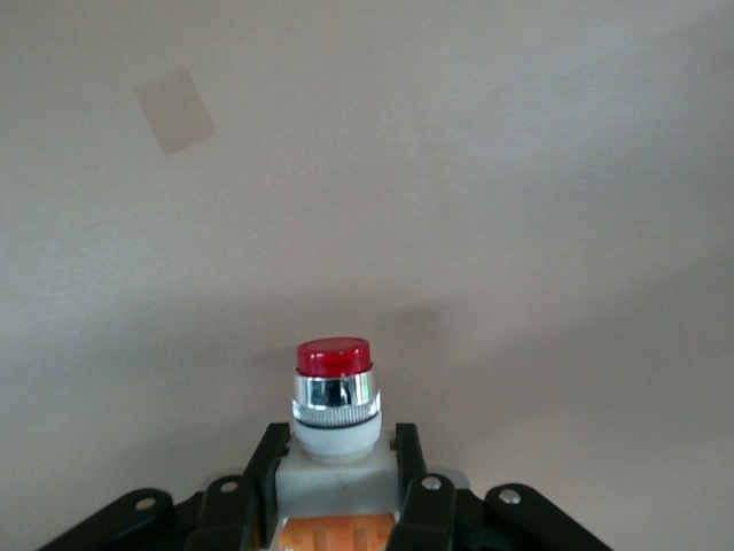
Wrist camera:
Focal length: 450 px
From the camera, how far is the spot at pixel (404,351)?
approx. 0.194 m
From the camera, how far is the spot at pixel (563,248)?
approx. 0.191 m
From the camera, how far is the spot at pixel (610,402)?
approx. 0.200 m
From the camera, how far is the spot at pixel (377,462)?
approx. 0.136 m
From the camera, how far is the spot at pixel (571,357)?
approx. 0.197 m
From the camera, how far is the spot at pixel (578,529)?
approx. 0.096 m
